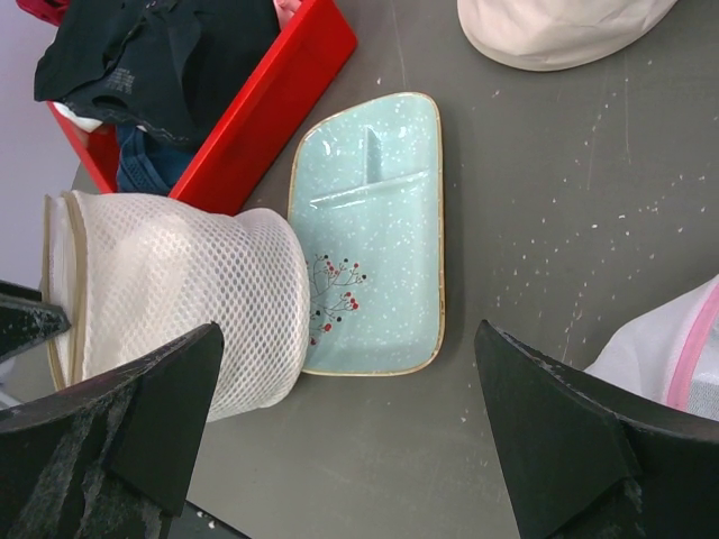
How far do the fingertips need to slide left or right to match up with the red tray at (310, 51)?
Left by 3.8 cm.
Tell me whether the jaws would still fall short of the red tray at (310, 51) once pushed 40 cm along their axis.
No.
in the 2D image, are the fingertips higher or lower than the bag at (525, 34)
Lower.
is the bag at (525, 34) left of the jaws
No.
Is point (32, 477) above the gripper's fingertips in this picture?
No.
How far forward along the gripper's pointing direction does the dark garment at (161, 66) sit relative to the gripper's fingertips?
Roughly 30.1 cm.
